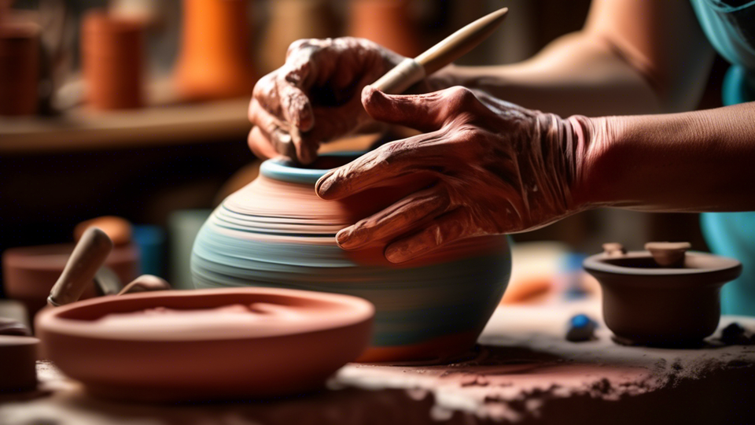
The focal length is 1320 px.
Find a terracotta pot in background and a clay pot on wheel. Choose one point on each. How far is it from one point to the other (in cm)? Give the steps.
Terracotta pot in background: at (112, 60), depth ≈ 176.5 cm
Clay pot on wheel: at (314, 261), depth ≈ 92.3 cm
Gap across the image ≈ 39.1 cm
Depth gap = 176.5 − 92.3 = 84.2 cm
Straight-line distance = √(gap across the image² + depth gap²) = √(39.1² + 84.2²) = 92.8 cm
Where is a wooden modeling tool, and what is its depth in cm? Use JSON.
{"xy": [430, 59], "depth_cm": 101.3}
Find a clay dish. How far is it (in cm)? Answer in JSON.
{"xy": [205, 342], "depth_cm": 75.9}
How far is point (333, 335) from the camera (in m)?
0.783
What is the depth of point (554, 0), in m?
2.086
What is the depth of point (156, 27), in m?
2.099
